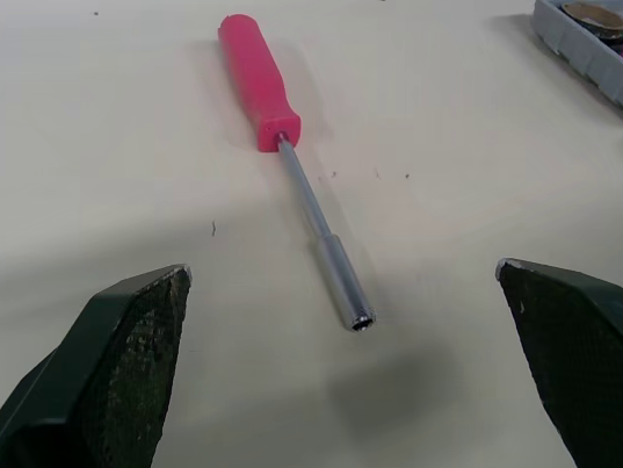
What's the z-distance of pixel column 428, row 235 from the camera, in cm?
15.2
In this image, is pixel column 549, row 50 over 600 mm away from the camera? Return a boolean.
False
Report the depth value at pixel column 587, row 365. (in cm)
7.3
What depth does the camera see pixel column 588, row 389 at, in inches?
2.9
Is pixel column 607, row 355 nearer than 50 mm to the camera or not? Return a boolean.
False
